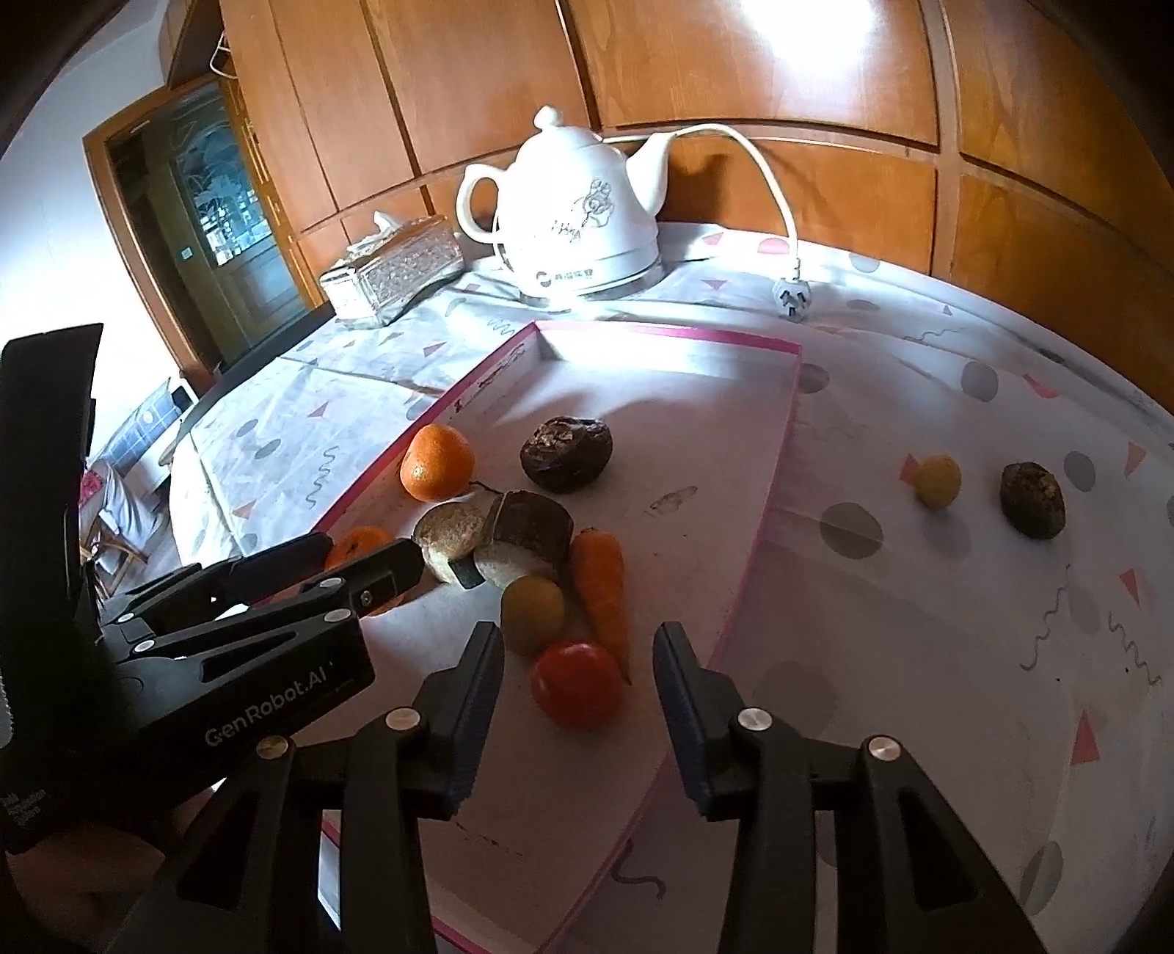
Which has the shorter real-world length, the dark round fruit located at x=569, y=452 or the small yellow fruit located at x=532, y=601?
the small yellow fruit
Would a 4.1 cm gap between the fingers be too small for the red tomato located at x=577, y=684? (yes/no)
no
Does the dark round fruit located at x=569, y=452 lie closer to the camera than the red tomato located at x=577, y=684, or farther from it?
farther
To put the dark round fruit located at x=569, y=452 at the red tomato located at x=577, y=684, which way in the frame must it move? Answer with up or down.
down
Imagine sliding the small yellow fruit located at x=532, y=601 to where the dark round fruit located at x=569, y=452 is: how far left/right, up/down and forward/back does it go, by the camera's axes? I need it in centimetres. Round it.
right: 1 cm, up: 6 cm, forward: 5 cm
